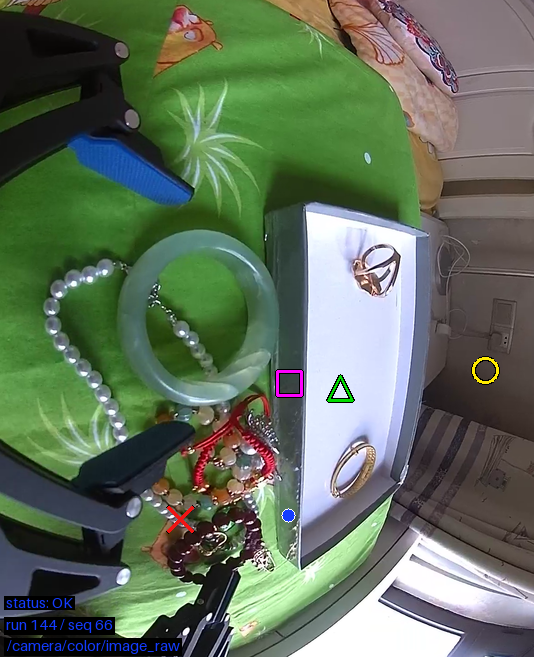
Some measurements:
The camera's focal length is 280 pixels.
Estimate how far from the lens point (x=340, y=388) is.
about 0.210 m
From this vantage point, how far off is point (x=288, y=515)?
about 0.175 m
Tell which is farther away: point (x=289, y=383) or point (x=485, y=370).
point (x=485, y=370)
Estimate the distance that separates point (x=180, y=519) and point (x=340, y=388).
about 0.148 m
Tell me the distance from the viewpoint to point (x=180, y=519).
about 0.134 m
